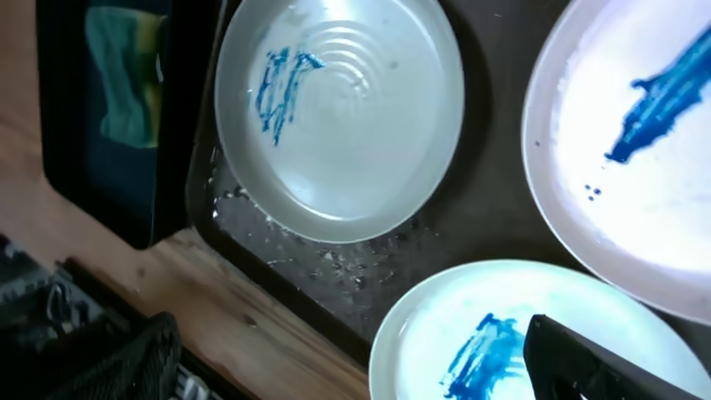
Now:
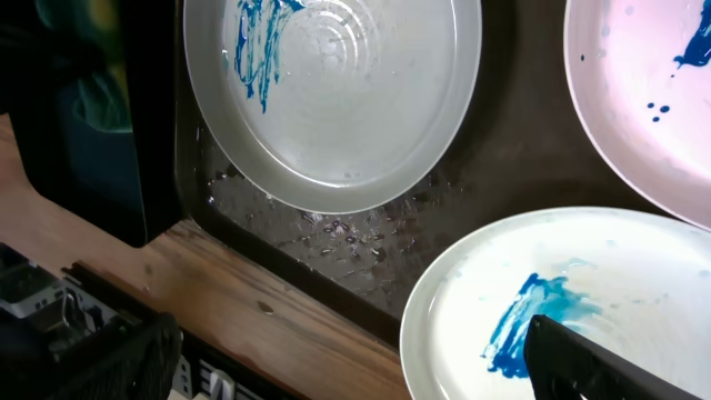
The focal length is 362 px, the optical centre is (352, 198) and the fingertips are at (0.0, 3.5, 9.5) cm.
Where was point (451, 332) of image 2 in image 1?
[415, 359]
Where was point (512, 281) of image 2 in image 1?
[471, 318]
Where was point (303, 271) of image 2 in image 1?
[290, 290]
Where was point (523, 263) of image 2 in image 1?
[482, 304]
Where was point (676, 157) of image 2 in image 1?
[605, 230]
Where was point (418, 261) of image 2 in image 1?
[393, 292]
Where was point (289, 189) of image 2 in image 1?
[288, 215]
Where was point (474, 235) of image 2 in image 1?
[444, 274]
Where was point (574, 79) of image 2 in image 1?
[529, 159]
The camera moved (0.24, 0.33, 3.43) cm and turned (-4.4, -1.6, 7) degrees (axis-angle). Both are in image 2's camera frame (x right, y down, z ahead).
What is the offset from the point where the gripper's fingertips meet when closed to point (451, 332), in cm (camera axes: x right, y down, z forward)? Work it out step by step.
Match in image 1: (415, 359)
Lens distortion: small
With the camera's turn undone = (415, 359) rotated by (4.4, 1.6, -7) degrees = (441, 318)
Disparity in y = 318 − 332 = -14 px
Pixels from centre = 318 − 198 = 120 px
Depth = (focal length × move down − pixels from centre × move ahead) ÷ disparity = (362 × 0.33 − 120 × 3.43) ÷ (-14) = (119.46 − 411.6) ÷ (-14) = -292.14 ÷ (-14) = 20.9 cm
Right of the camera = (x − centre x) × depth ÷ focal length = (451 − 352) × 20.9 ÷ 362 = 5.7 cm
Down from the camera = (y − centre y) × depth ÷ focal length = (332 − 198) × 20.9 ÷ 362 = 7.7 cm
Offset = (right, down, depth) − fingertips = (5.7, 7.7, 20.9) − (0.0, 3.5, 9.5) = (5.7, 4.2, 11.4) cm
Would closing now pinch that exact spot? no
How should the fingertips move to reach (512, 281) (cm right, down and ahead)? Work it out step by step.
Match in image 1: (471, 318)
Lens distortion: small
With the camera's turn undone = (471, 318) rotated by (4.4, 1.6, -7) degrees = (492, 273)
Disparity in x = 492 − 512 = -20 px
Pixels from centre = 492 − 352 = 140 px
Depth = (focal length × move right − pixels from centre × move ahead) ÷ disparity = (362 × 0.24 − 140 × 3.43) ÷ (-20) = (86.88 − 480.2) ÷ (-20) = -393.32 ÷ (-20) = 19.7 cm
Right of the camera = (x − centre x) × depth ÷ focal length = (512 − 352) × 19.7 ÷ 362 = 8.7 cm
Down from the camera = (y − centre y) × depth ÷ focal length = (281 − 198) × 19.7 ÷ 362 = 4.5 cm
Offset = (right, down, depth) − fingertips = (8.7, 4.5, 19.7) − (0.0, 3.5, 9.5) = (8.7, 1.0, 10.2) cm
Would closing now pinch that exact spot? no
